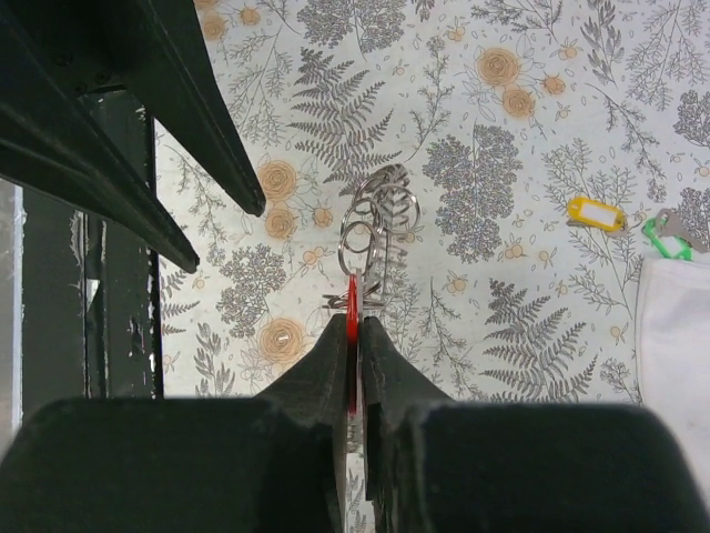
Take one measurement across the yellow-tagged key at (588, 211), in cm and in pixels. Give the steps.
Actual size ≈ 5.0 cm
Endpoints: (568, 205), (624, 223)
Size in pixels = √((624 - 568)² + (223 - 205)²) = 59 px
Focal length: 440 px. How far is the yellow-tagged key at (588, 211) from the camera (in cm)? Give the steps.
Depth = focal length · actual size / size in pixels = 440 · 5.0 / 59 = 37.3 cm
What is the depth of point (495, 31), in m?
0.42
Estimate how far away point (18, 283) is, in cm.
39.4
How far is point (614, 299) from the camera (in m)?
0.38
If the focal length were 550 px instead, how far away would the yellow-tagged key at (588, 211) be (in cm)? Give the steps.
Depth = focal length · actual size / size in pixels = 550 · 5.0 / 59 = 46.6 cm
